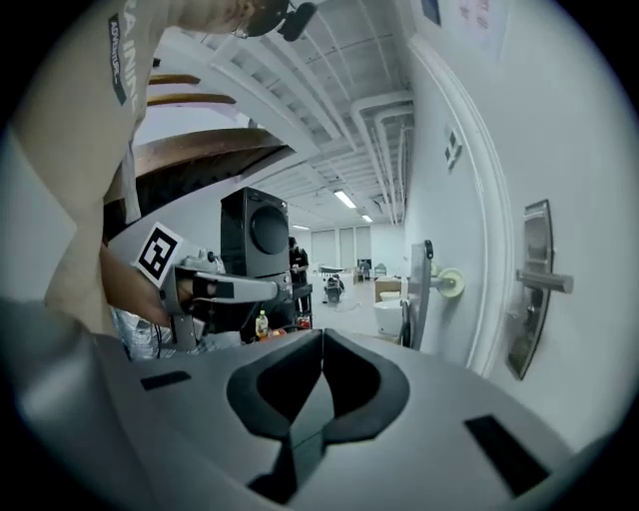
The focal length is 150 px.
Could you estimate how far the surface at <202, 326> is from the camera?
0.17 m
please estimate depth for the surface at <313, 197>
3.47 m
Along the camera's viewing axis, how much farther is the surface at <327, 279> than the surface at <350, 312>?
0.98 m
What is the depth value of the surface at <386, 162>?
1.69 m
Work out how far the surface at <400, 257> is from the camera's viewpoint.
4.87 m
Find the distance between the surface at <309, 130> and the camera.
1.48 m
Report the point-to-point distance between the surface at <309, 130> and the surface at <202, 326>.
2.11 m
